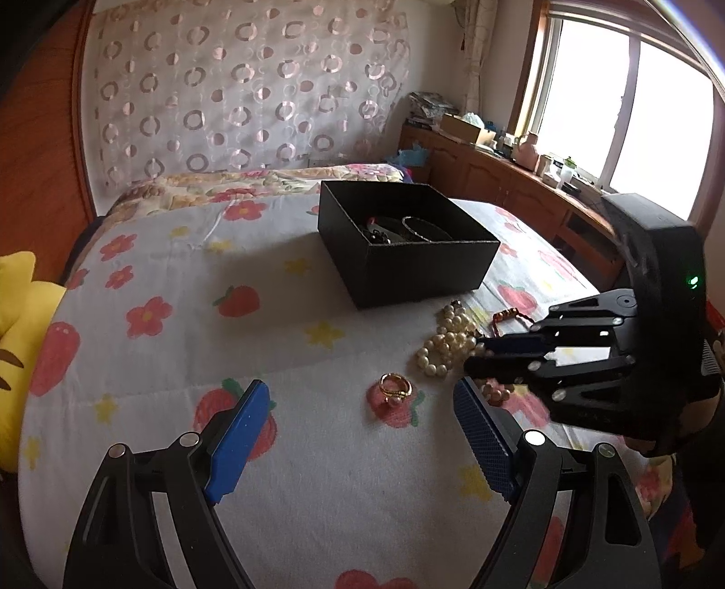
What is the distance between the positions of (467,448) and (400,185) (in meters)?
0.26

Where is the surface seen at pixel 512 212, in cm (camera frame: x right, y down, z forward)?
(81.5, -45.4, 132.7)

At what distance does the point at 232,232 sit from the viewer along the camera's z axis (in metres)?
0.27

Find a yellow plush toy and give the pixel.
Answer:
(17,326)

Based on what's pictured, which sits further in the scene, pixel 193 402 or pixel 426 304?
pixel 426 304

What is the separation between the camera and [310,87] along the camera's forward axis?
5.002 ft

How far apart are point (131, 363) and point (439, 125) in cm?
211.8

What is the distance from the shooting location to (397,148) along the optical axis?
2094mm

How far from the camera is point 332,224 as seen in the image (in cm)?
23.7

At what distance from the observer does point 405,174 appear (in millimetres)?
1375

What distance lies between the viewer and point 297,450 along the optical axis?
12.6 cm

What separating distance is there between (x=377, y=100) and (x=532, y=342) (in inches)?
85.50

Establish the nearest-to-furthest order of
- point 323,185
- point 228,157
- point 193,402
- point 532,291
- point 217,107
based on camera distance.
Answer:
point 193,402 < point 323,185 < point 532,291 < point 217,107 < point 228,157

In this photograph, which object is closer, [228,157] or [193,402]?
[193,402]

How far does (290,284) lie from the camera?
22.1cm

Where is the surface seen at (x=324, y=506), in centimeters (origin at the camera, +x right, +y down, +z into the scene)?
(-1.8, 10.1, 10.5)

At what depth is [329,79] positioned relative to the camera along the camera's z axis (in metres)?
1.52

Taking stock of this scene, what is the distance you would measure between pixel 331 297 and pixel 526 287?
22.0 cm
